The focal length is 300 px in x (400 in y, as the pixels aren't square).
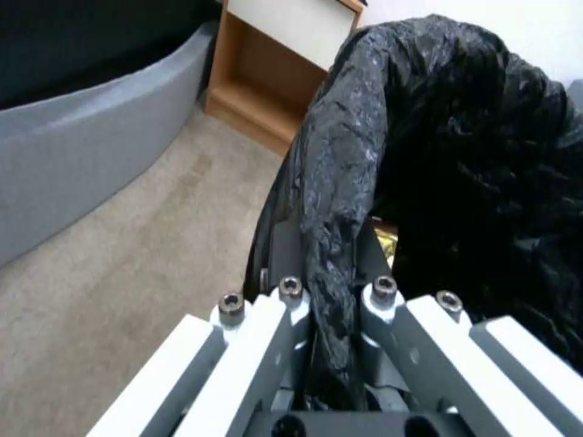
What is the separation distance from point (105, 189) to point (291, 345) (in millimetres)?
671

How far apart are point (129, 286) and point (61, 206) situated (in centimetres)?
16.1

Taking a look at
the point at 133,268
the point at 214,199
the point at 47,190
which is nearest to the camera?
the point at 47,190

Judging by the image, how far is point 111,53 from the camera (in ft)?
1.849

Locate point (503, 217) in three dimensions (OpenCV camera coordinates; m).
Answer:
(0.149, 0.001, 0.209)

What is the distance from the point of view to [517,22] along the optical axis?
1.092m

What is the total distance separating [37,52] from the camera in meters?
0.428

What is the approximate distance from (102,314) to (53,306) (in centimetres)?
7.0

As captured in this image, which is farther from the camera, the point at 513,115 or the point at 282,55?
the point at 282,55

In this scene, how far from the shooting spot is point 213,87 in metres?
1.033

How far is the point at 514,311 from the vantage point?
21.5 centimetres

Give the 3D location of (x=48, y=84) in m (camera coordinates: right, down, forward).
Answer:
(-0.383, -0.155, 0.462)

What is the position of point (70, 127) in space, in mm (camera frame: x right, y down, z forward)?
(-370, -110, 490)

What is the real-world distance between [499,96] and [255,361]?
0.588ft

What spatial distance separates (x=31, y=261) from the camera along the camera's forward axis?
1.651 feet

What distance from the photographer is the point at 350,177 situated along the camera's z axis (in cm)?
10.5

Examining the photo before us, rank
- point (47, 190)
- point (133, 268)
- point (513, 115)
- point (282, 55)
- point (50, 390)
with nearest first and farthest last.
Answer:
point (513, 115) → point (50, 390) → point (47, 190) → point (133, 268) → point (282, 55)

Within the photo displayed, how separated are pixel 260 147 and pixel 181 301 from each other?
0.590 m

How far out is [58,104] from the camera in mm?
479

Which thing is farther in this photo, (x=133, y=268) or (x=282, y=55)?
(x=282, y=55)

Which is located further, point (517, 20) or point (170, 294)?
point (517, 20)

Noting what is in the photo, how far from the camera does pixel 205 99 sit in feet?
3.537

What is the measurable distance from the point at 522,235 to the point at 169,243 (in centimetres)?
61.6
